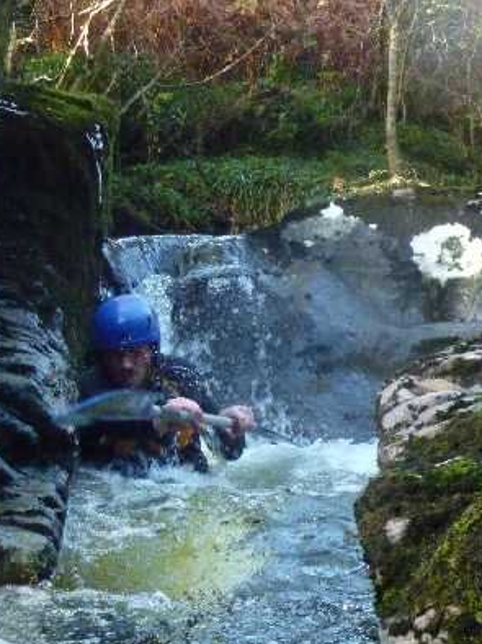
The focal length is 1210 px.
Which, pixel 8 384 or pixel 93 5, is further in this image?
pixel 93 5

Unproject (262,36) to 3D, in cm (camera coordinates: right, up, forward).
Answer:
(27, 368, 1592)

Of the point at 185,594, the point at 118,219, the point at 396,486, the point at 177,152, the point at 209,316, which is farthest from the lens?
the point at 177,152

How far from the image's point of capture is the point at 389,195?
10.00m

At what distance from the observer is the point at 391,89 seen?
13.6 m

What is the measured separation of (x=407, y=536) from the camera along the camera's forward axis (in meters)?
2.43

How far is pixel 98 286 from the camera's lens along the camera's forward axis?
728 cm

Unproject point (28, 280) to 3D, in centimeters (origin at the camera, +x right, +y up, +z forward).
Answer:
(-106, 21, 603)

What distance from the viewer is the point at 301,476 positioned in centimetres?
650

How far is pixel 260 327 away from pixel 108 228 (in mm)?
1341

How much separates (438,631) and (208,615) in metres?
2.06

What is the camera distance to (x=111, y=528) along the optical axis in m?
5.15

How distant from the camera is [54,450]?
5.25m

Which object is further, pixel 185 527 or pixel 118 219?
pixel 118 219

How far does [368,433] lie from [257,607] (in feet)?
13.6

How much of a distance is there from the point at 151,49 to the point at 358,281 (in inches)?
254

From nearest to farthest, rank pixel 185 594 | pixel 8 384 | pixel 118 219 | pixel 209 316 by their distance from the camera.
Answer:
pixel 185 594 < pixel 8 384 < pixel 209 316 < pixel 118 219

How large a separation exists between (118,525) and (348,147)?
34.6ft

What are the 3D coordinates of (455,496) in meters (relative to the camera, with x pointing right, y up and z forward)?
(0.44, -0.36, 2.50)

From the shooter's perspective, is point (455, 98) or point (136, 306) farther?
point (455, 98)

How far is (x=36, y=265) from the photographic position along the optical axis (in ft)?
20.3

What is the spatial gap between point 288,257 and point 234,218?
11.8ft

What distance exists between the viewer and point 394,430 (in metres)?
3.24
